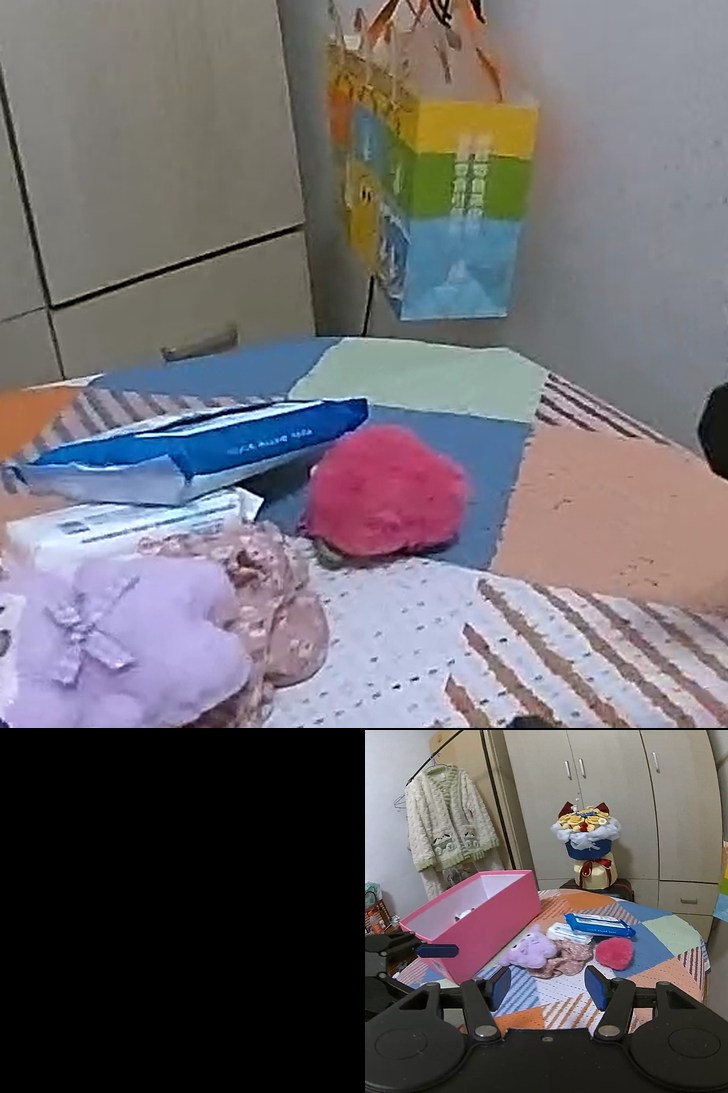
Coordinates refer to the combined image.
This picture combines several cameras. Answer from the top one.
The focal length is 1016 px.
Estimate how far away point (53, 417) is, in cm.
52.4
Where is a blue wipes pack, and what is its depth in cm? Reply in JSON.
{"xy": [199, 448], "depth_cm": 34.3}
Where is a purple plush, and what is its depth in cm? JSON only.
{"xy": [91, 651], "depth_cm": 26.4}
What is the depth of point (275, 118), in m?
1.14
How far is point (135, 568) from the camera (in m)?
0.28
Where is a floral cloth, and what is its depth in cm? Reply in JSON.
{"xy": [267, 610], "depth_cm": 30.3}
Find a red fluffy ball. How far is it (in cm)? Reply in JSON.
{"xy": [389, 488], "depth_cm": 35.2}
